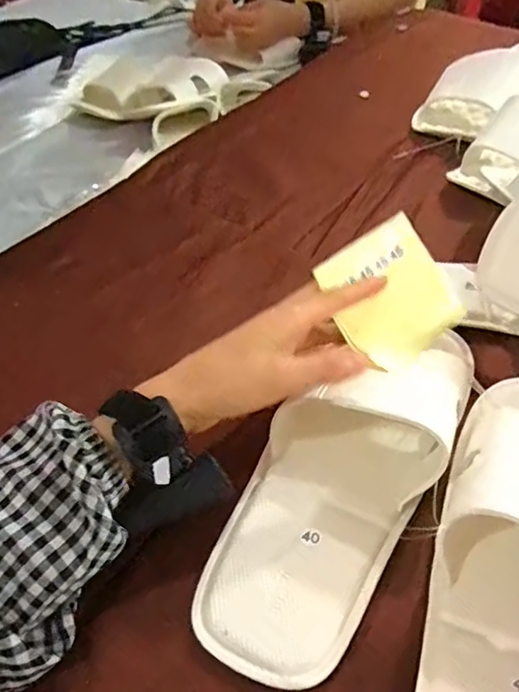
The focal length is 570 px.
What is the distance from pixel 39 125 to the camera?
37.27 inches

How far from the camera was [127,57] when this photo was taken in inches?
38.40

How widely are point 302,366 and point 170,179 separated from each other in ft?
1.23

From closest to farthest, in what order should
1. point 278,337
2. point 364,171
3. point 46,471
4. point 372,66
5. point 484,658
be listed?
point 484,658, point 46,471, point 278,337, point 364,171, point 372,66

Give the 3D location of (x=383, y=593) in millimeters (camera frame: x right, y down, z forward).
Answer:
(72, 144, 316)

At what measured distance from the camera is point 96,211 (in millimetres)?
607

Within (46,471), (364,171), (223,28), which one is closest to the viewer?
(46,471)

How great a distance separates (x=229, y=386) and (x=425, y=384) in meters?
0.13

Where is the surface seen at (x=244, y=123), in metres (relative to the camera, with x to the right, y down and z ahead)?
(-0.020, -0.265, 0.724)

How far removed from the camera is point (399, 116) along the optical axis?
693 millimetres

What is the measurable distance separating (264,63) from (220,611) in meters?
0.97

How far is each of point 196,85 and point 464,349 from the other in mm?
718

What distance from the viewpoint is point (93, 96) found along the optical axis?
966mm

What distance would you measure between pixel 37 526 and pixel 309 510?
158mm

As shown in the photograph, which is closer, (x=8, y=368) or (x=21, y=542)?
(x=21, y=542)

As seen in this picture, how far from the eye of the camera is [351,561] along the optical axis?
31.9 centimetres

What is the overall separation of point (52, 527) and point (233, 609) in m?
0.11

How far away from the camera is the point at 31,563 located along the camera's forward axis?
281 mm

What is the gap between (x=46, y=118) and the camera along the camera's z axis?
956 mm

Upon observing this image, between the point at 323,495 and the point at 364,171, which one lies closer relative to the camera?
the point at 323,495

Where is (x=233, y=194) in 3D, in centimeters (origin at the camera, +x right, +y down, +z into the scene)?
(-2.8, -15.5, 61.5)

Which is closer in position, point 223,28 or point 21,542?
point 21,542

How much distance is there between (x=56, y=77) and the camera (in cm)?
107.1
